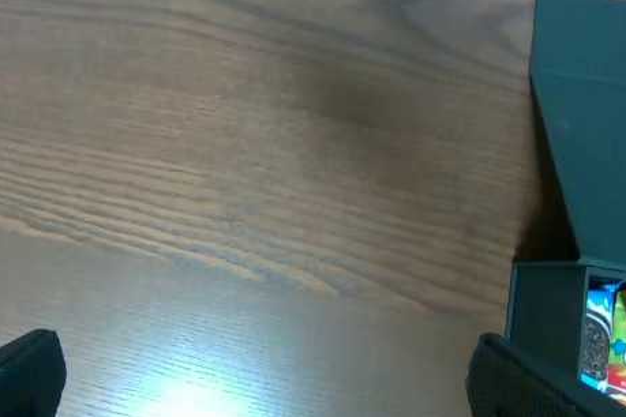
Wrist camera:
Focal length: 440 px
Input: Relative to the TCP, is the box at (611, 71) off to the right?
Output: Yes.
Input: Estimate how much forward motion is left before the fingertips draw even with the box at (611, 71).
Output: 31.2 cm.
Input: Where does the box at (611, 71) lie vertically with respect to the gripper's line of approach, according to the wrist camera?
Output: Shift 0.6 cm up to line up.
